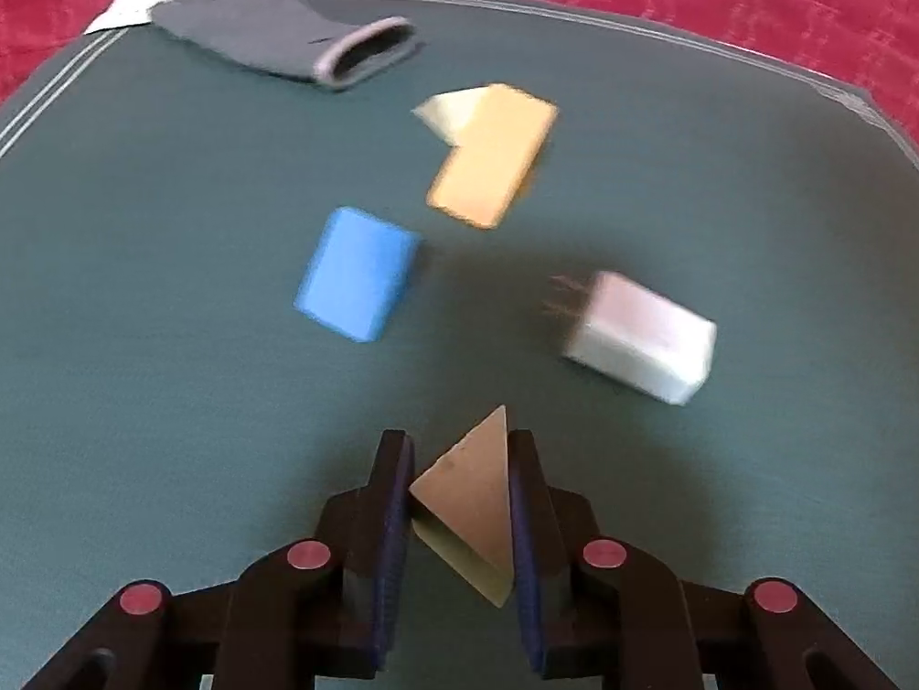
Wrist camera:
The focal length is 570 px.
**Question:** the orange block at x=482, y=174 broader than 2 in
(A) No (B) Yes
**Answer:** (A) No

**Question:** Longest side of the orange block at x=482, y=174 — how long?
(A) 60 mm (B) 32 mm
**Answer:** (A) 60 mm

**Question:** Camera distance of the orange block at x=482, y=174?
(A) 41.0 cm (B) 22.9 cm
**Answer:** (B) 22.9 cm

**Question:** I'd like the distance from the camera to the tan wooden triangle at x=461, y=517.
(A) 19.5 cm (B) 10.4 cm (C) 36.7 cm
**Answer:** (B) 10.4 cm

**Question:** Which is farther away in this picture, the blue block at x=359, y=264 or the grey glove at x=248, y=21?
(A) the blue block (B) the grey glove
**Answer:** (B) the grey glove

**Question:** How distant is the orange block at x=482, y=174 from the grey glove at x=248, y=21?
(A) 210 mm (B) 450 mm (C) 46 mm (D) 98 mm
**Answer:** (A) 210 mm

